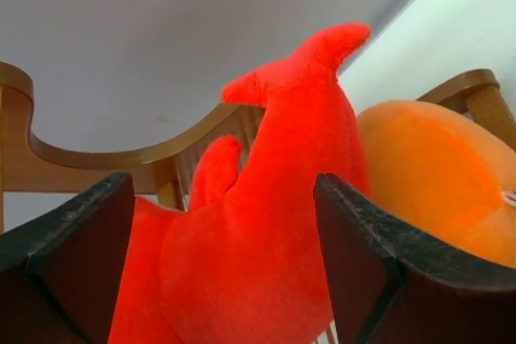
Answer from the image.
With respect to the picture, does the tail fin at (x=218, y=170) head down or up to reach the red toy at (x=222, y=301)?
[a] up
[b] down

[b]

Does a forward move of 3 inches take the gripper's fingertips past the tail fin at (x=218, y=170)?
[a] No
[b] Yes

[b]

